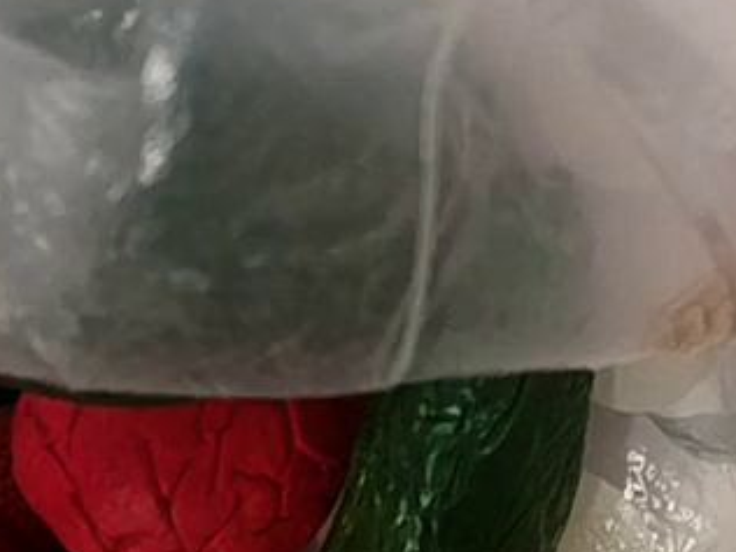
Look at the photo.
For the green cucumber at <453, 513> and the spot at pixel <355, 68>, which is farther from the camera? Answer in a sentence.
Of the green cucumber at <453, 513> and the spot at pixel <355, 68>, the more remote from the camera is the spot at pixel <355, 68>.
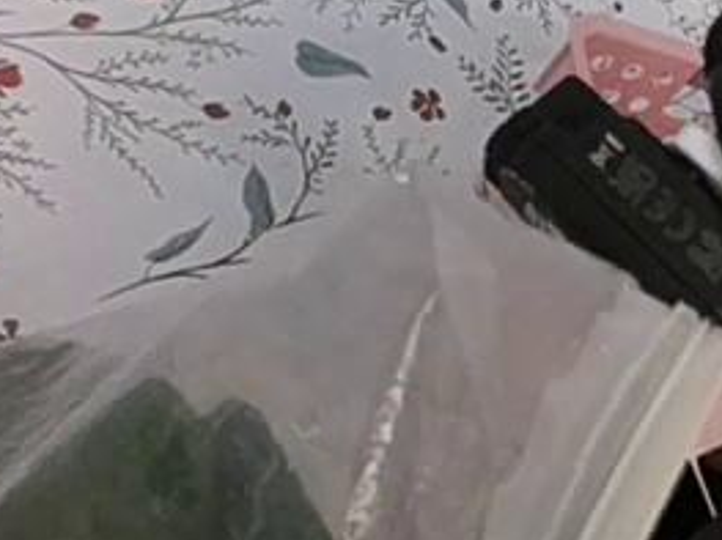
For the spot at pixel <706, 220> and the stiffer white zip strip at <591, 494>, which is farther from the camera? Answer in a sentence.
Of the spot at pixel <706, 220> and the stiffer white zip strip at <591, 494>, the more remote from the camera is the spot at pixel <706, 220>.
